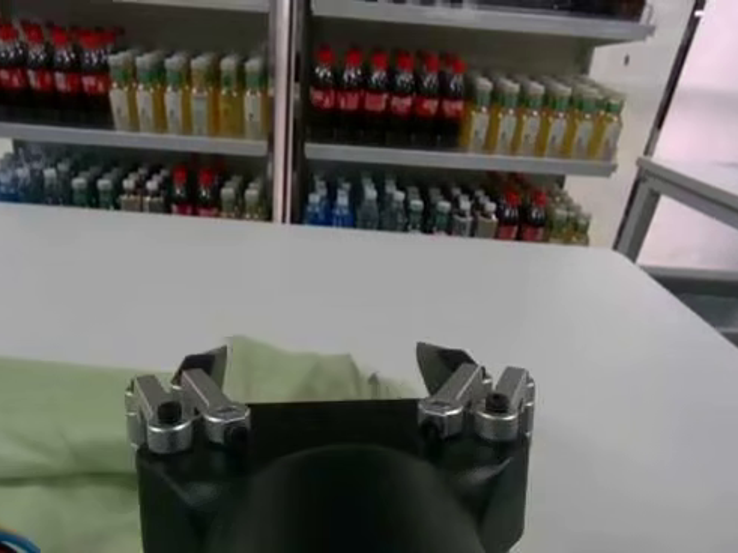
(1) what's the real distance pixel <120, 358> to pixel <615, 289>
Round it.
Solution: About 50 centimetres.
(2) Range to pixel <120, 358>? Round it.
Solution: About 36 centimetres.
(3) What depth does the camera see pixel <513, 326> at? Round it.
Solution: Pixel <513, 326> sits about 46 centimetres away.
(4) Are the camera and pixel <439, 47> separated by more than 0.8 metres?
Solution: yes
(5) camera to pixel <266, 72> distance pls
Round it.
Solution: 133 centimetres.
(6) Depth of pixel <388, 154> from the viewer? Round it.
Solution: Depth: 138 centimetres.
